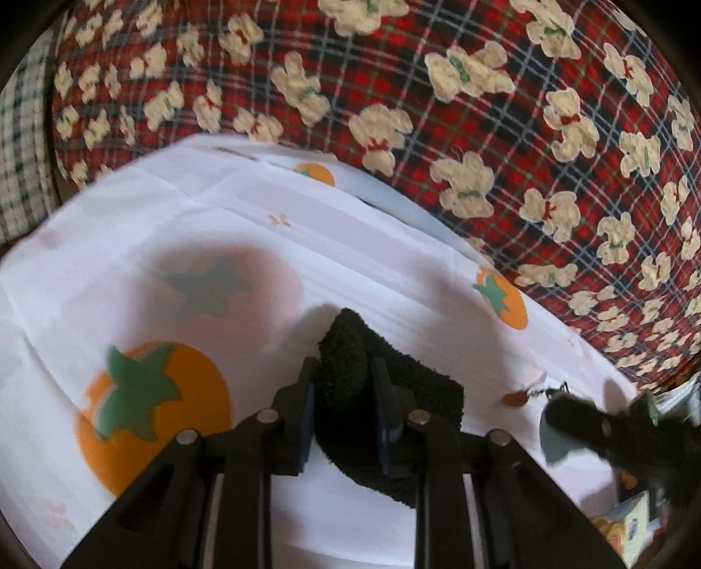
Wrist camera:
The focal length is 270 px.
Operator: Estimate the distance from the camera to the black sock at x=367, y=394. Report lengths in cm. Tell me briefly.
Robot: Roughly 10.1 centimetres from the viewpoint.
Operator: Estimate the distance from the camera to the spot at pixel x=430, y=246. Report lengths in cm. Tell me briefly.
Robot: Roughly 27.1 centimetres from the viewpoint.
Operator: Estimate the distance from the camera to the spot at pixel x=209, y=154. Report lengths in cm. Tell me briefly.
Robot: Roughly 24.6 centimetres from the viewpoint.
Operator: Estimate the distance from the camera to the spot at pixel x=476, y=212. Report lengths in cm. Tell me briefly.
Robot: Roughly 24.1 centimetres from the viewpoint.
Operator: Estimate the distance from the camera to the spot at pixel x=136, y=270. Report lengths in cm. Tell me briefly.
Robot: Roughly 13.3 centimetres from the viewpoint.
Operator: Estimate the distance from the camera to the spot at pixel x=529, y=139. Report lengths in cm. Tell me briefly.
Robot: Roughly 16.2 centimetres from the viewpoint.
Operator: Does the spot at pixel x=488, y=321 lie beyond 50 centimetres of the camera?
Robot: No.
